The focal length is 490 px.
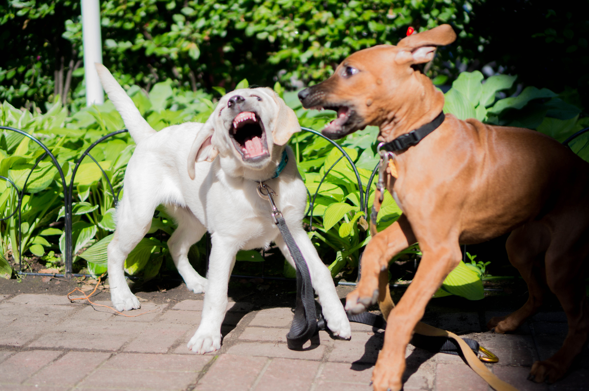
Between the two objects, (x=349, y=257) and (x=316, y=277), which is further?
(x=349, y=257)

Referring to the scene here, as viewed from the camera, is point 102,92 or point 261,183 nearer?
point 261,183

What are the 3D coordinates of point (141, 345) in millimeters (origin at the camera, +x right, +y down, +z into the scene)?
(-955, 934, 3049)

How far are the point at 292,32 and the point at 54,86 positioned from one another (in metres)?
4.70

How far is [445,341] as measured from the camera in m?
2.73

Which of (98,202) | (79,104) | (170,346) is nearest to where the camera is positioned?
(170,346)

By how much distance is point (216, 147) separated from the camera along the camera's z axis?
10.1ft

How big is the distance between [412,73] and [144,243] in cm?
292

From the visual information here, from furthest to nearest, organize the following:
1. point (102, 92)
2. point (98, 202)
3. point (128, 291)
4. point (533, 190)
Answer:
1. point (102, 92)
2. point (98, 202)
3. point (128, 291)
4. point (533, 190)

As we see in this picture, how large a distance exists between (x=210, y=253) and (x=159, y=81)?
521 cm

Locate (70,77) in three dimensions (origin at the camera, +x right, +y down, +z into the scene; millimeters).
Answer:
(-3928, -2076, 8578)

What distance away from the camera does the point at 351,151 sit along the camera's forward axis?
441 cm

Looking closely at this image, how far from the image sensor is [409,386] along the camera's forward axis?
2.49 m

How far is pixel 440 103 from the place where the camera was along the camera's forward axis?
2.34 m

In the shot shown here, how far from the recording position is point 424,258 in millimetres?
2230

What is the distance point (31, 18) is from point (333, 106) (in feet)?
24.4

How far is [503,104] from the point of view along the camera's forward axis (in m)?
4.45

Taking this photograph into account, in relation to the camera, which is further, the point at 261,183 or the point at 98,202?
the point at 98,202

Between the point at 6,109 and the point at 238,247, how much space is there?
162 inches

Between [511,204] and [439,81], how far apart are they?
3.81 meters

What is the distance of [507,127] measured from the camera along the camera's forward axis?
8.22 ft

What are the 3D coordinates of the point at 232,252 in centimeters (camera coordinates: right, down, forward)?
(-41, 37, 319)

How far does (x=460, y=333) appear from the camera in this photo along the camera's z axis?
318cm
